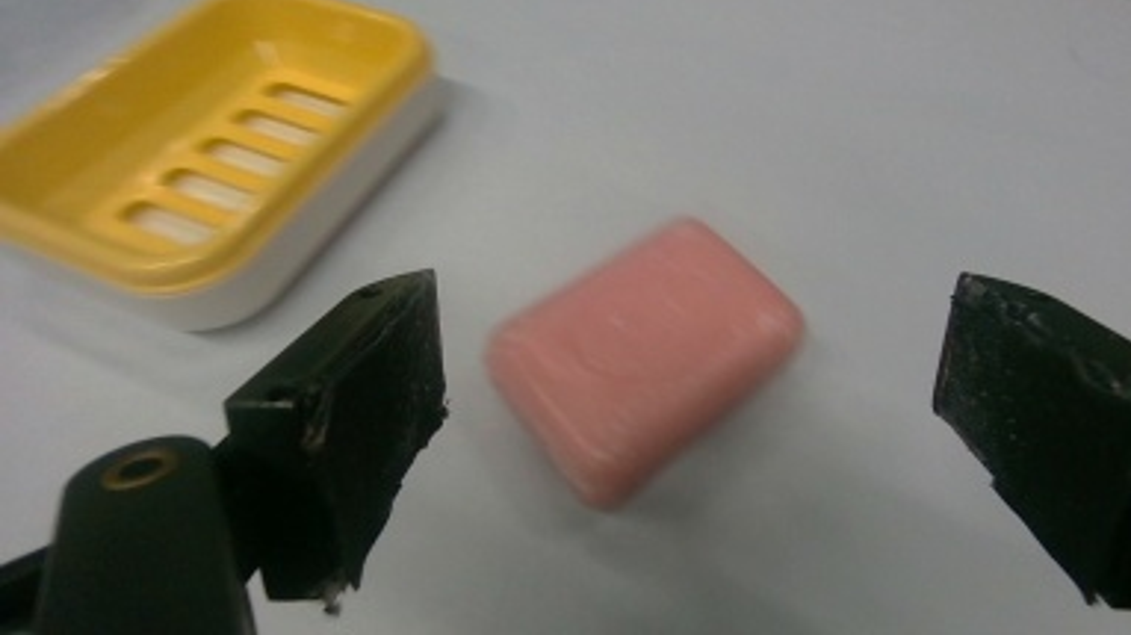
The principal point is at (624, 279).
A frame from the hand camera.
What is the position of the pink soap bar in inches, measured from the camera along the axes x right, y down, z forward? (0.2, 0.7, 6.5)
